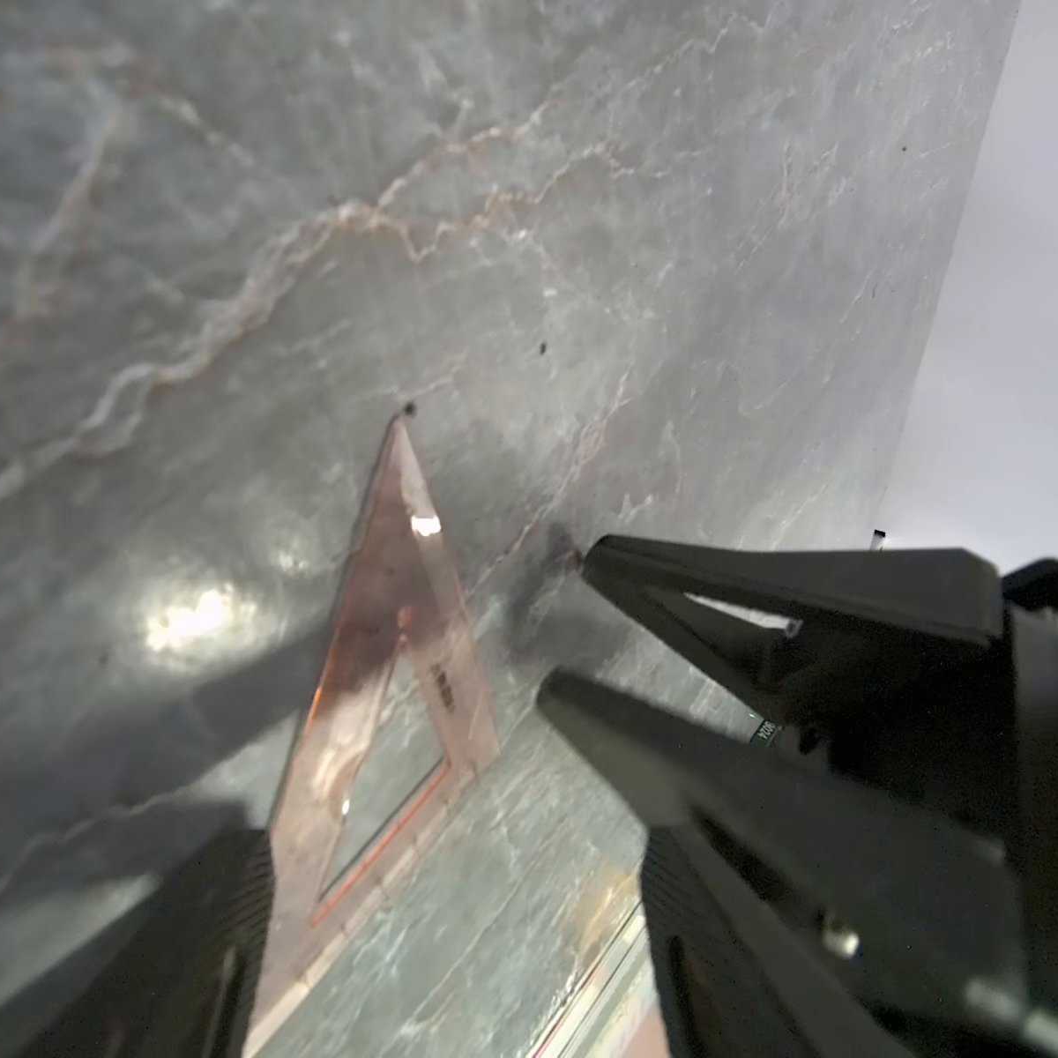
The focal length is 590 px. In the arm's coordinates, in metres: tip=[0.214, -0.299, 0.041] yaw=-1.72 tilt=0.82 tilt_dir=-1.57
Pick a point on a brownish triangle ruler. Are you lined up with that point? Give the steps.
Brownish triangle ruler: pixel (388, 679)
Spot straight below the gripper: (353, 780)
Offset right in the picture ≈ 0.009 m
Offset up in the picture ≈ 0.016 m
Picture right, in the arm's axes = (cos(yaw), sin(yaw)) = (cos(-1.72), sin(-1.72)) = (-0.149, -0.989)
Picture up, in the arm's axes = (-sin(yaw), cos(yaw)) = (0.989, -0.149)
Move = offset right * picture right + offset up * picture up = 0.009 * (-0.149, -0.989) + 0.016 * (0.989, -0.149) = (0.014, -0.011) m
Goal = tip + move = (0.214, -0.299) + (0.014, -0.011) = (0.228, -0.310) m
Length of the move = sqrt(0.014^2 + (-0.011)^2) = 0.018 m
Lined up (within 0.02 m)? 0.018 < 0.02, so yes
